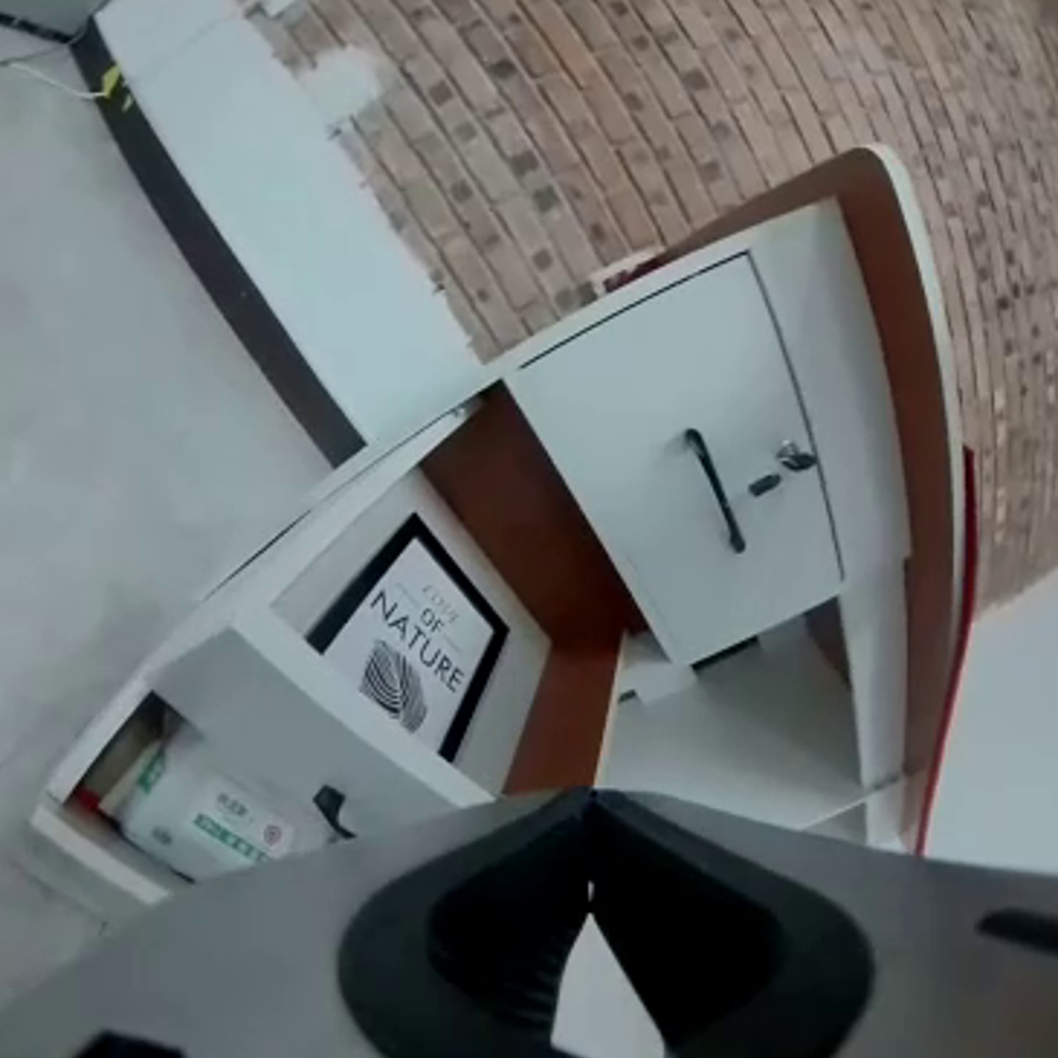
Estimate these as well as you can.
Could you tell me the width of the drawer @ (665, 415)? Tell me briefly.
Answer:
Probably around 18.1 centimetres.
